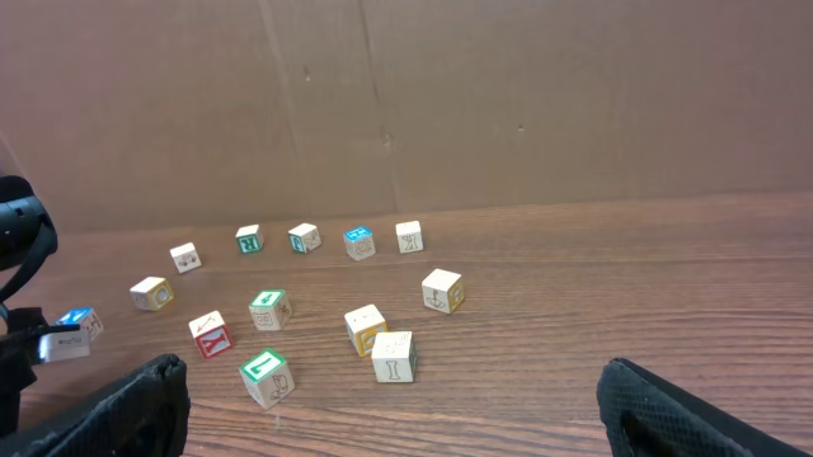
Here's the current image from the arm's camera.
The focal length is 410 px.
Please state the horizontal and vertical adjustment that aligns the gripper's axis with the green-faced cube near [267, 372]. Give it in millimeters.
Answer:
left 109, down 171
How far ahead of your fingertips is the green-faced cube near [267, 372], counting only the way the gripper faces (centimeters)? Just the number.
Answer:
17.7
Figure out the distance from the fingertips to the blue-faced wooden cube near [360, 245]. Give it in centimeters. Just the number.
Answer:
43.6
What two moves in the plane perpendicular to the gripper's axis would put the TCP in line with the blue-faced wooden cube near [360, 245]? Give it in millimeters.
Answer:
left 58, down 170
